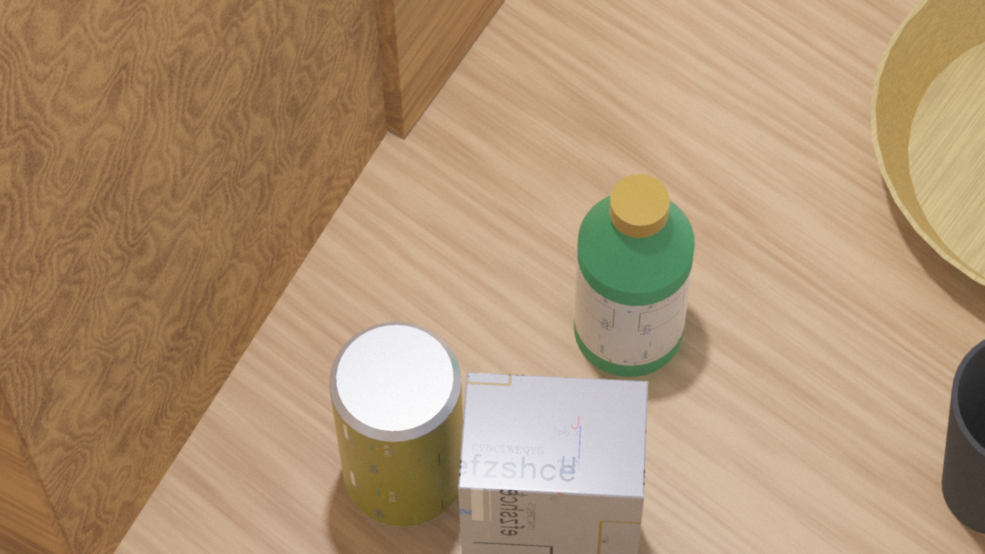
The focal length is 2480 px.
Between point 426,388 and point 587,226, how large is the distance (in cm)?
12.9

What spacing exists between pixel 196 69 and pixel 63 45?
0.472 ft

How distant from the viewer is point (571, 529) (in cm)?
119.9

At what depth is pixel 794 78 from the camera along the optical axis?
145.9 cm

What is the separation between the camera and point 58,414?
1165 millimetres

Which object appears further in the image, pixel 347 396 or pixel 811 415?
pixel 811 415

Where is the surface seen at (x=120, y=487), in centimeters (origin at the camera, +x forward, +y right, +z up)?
(128.9, -19.3, -10.9)

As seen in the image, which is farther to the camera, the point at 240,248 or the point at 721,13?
the point at 721,13

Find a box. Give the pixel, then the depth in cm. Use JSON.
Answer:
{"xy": [551, 465], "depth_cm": 116.6}

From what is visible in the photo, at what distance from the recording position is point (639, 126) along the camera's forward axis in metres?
1.445

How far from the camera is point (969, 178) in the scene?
1.422 metres

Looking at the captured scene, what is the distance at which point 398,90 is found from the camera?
139.4cm

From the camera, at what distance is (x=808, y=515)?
133.1 centimetres

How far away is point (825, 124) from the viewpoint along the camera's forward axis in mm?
1444

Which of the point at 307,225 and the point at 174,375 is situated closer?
the point at 174,375

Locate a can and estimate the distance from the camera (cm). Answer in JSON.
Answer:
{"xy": [398, 422], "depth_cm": 122.5}

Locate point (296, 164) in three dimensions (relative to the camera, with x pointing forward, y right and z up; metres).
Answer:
(1.321, -0.104, 0.060)

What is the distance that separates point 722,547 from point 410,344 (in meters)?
0.213

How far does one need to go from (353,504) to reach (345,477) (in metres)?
0.029
